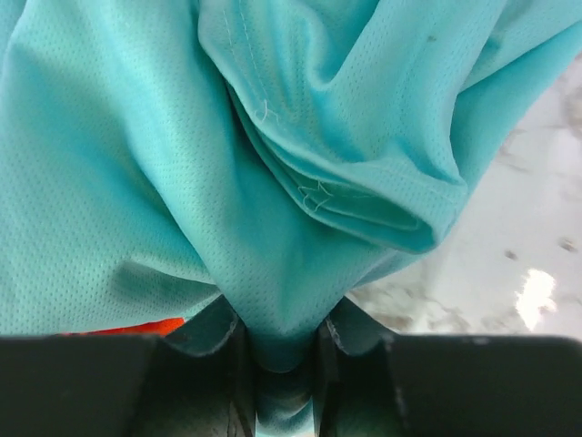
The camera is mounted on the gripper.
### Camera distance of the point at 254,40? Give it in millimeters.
112 millimetres

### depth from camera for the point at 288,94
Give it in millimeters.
113 millimetres

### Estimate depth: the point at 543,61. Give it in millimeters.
137 millimetres

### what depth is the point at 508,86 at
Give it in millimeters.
137 millimetres

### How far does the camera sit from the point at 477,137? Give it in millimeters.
134 millimetres

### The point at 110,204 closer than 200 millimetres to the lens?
yes

